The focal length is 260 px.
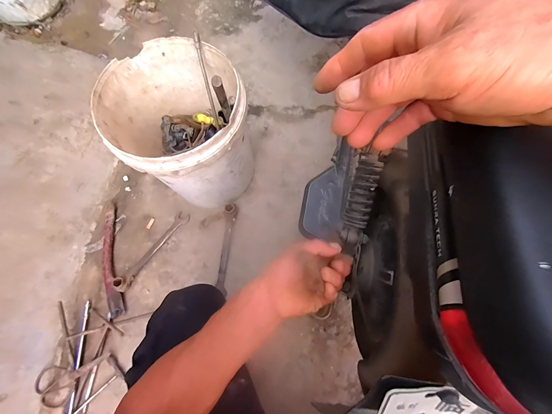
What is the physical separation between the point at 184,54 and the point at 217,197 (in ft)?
1.193

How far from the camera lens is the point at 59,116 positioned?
2.790 ft

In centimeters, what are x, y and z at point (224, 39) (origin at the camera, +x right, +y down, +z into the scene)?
(-20.8, -67.5, 105.7)

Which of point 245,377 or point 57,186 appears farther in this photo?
point 57,186

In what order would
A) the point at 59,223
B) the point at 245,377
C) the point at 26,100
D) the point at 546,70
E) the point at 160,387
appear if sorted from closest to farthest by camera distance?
the point at 546,70 → the point at 160,387 → the point at 245,377 → the point at 59,223 → the point at 26,100

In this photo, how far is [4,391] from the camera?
0.657 metres

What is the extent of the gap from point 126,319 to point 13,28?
4.143 ft

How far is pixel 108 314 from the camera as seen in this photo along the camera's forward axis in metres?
0.730

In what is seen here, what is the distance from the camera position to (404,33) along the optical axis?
0.154 meters

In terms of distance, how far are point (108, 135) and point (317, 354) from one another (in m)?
0.726

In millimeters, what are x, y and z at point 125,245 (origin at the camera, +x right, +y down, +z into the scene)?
(-464, 120, 807)

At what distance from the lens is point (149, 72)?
2.081 feet

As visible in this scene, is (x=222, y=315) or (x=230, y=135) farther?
(x=230, y=135)

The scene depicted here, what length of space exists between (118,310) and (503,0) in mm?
907

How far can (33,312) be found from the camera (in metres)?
0.702

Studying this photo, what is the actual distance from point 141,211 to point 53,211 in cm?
23.9

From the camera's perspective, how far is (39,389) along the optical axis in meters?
0.673

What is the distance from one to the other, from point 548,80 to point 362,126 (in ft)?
0.360

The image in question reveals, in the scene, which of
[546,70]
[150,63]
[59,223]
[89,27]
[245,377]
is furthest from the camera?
[89,27]

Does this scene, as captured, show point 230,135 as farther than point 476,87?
Yes

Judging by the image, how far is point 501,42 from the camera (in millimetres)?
112

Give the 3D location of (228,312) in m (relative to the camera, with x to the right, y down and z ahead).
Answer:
(-0.060, 0.132, 0.327)

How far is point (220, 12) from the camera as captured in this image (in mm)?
1127
